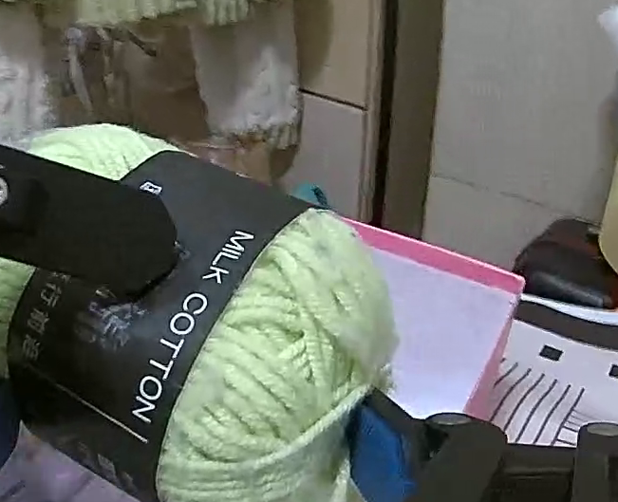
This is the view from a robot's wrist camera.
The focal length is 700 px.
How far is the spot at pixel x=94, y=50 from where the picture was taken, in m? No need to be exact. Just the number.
1.48
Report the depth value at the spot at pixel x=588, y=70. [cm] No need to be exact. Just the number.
90
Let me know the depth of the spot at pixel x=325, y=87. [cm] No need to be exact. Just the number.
128
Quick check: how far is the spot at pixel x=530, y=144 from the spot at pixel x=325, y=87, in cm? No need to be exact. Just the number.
44
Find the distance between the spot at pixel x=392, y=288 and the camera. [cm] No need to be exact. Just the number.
37
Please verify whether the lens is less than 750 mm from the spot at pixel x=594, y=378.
Yes
